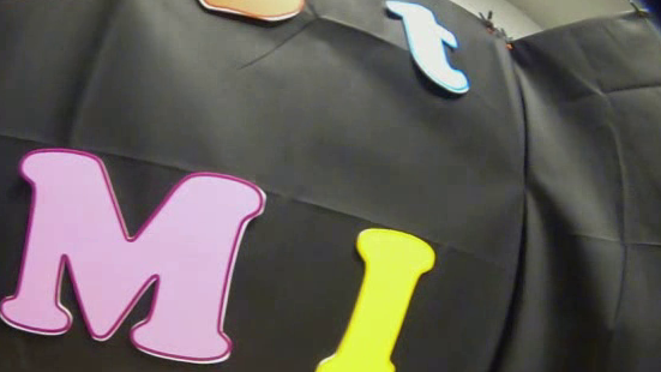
Q: Which of the two, point (292,6) or point (112,41), is further from the camera?
[A] point (112,41) [B] point (292,6)
A: B
